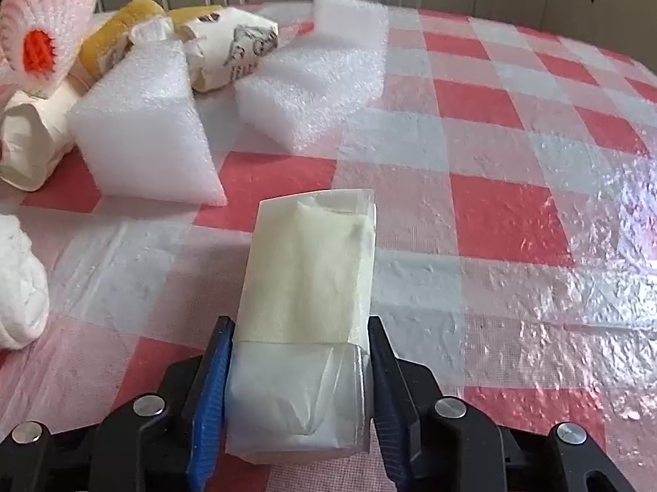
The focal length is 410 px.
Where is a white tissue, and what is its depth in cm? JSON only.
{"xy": [298, 386], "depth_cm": 9.2}
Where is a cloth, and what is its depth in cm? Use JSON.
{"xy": [576, 256], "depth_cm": 15.6}
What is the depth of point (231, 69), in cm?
25.0
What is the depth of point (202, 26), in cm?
23.1
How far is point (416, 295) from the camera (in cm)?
14.8
